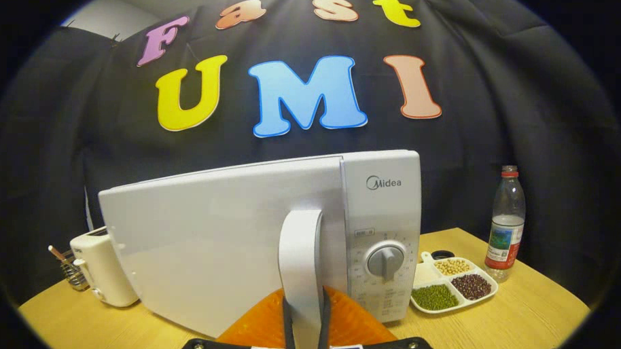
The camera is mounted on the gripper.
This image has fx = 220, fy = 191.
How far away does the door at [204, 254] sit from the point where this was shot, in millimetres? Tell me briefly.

Roughly 150 mm from the viewpoint.

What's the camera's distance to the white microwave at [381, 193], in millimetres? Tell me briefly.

Roughly 175 mm.

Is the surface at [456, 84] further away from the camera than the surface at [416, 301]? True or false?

True

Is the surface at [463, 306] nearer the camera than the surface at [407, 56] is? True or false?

True

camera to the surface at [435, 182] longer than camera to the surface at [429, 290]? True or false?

True

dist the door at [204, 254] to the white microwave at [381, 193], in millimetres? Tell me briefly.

Looks like 153 mm.

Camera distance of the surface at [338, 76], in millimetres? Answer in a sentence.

I'd estimate 646 mm.

